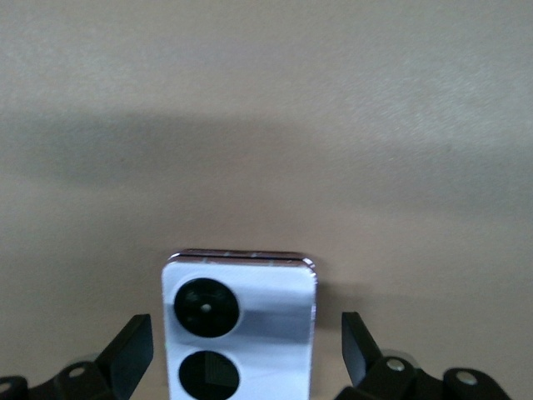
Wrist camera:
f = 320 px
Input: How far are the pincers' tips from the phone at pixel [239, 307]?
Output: 1.7cm.
